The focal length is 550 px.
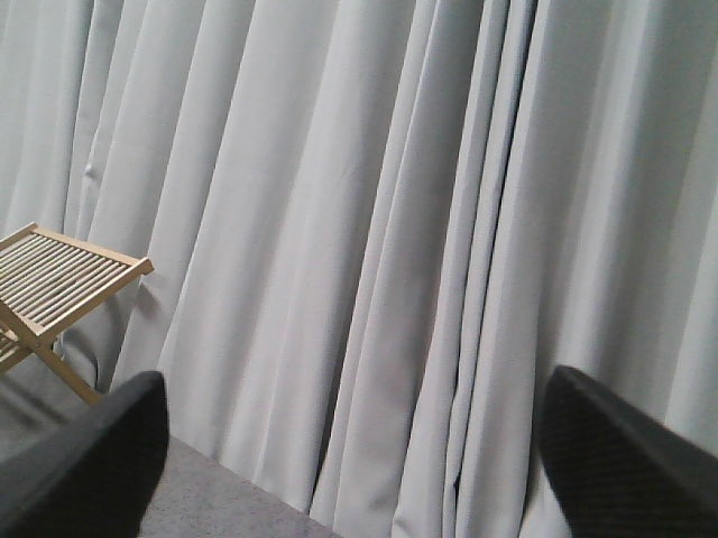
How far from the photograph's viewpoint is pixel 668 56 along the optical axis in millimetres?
562

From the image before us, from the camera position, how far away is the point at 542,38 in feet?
1.959

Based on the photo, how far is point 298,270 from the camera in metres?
0.789

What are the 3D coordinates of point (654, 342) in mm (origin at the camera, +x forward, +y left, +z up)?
(555, -292, -86)

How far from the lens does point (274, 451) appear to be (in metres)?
0.783

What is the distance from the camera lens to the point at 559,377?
0.110 meters

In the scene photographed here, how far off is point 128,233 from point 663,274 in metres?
0.864

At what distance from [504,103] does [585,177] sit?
0.123 meters

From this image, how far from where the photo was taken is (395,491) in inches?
27.23

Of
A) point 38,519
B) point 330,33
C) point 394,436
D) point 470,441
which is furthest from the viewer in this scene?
point 330,33

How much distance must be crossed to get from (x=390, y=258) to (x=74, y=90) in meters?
0.833

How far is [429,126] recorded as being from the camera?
2.255ft

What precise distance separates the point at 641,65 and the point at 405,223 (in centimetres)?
30.2

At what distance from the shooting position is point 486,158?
2.108ft

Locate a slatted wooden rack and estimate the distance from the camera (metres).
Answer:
(56, 281), 0.952 metres

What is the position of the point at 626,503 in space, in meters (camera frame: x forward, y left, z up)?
(0.086, -0.041, -0.038)

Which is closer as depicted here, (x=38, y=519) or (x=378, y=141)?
(x=38, y=519)

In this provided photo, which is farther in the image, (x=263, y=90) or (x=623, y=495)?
(x=263, y=90)
